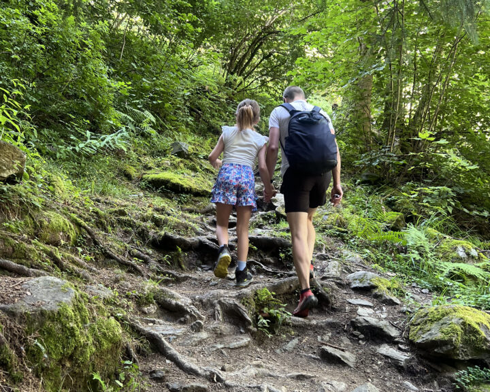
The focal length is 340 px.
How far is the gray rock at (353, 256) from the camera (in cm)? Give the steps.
Opposite edges: (342, 255), (363, 260)
Actual size: about 35.1 cm
Size in the image = sqrt((363 - 342)^2 + (260 - 255)^2) = 22 px
Depth = focal length * actual size / size in the image = 340 * 35.1 / 22 = 542.5 cm
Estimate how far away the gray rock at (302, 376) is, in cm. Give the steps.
Opposite edges: (285, 375), (316, 375)
Actual size: about 24.8 cm
Size in the image = 316 - 285 = 31 px
Depth = focal length * actual size / size in the image = 340 * 24.8 / 31 = 272.0 cm
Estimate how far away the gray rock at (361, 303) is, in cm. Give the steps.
Opposite edges: (346, 300), (373, 305)
Actual size: about 32.3 cm
Size in the image = sqrt((373 - 346)^2 + (305 - 300)^2) = 27 px
Depth = focal length * actual size / size in the image = 340 * 32.3 / 27 = 406.7 cm
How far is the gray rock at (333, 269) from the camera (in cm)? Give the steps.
Opposite edges: (323, 270), (342, 270)
Actual size: about 26.1 cm
Size in the image = 342 - 323 = 19 px
Depth = focal length * actual size / size in the image = 340 * 26.1 / 19 = 467.1 cm
